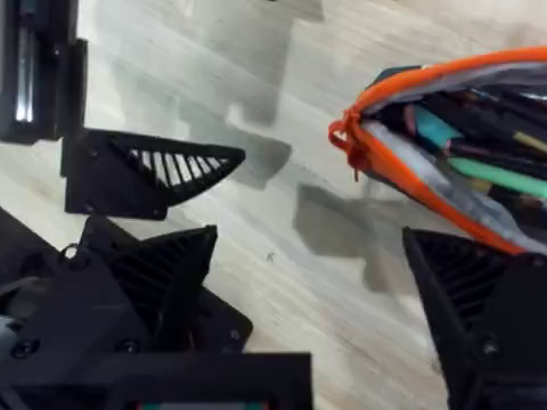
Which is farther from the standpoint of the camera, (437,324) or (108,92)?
(108,92)

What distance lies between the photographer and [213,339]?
40.5 cm

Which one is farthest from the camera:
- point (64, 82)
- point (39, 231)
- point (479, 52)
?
point (39, 231)

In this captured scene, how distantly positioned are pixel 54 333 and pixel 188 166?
16.0 centimetres

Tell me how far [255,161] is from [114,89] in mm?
160

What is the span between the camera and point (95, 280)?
137mm

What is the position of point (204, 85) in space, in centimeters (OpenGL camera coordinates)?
(-5.9, 10.2, -36.2)

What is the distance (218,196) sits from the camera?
37.9 centimetres

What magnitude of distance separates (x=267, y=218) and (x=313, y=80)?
0.121 meters

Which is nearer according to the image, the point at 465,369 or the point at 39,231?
the point at 465,369

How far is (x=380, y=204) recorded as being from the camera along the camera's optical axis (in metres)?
0.317

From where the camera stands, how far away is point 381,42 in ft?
0.963

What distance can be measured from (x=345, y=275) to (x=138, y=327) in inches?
9.57

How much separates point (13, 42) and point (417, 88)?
18.7 cm

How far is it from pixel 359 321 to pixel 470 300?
0.227m

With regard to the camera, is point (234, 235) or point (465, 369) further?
point (234, 235)

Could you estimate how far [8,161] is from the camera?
0.484 metres

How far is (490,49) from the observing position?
26.4cm

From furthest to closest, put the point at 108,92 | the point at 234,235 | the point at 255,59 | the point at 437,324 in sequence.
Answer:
the point at 108,92 → the point at 234,235 → the point at 255,59 → the point at 437,324

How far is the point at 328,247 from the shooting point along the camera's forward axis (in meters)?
0.342

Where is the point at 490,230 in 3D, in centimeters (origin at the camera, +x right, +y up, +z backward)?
(11.8, -1.4, -21.8)

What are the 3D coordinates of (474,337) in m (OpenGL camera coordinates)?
(0.054, -0.035, -0.108)

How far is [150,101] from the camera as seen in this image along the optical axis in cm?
38.9
